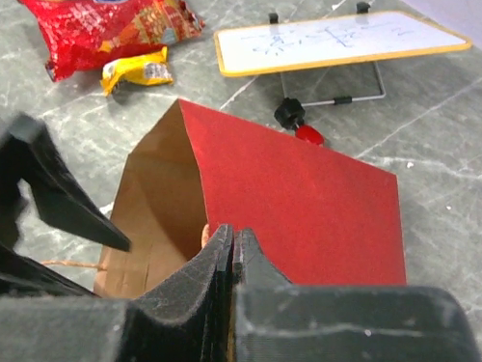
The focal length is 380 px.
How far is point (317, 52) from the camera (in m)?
0.451
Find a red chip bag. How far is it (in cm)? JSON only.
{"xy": [103, 11], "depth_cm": 54.3}
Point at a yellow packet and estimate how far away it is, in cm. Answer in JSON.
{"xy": [144, 69], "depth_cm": 54.7}
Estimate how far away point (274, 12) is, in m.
0.635
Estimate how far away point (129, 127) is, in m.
0.549
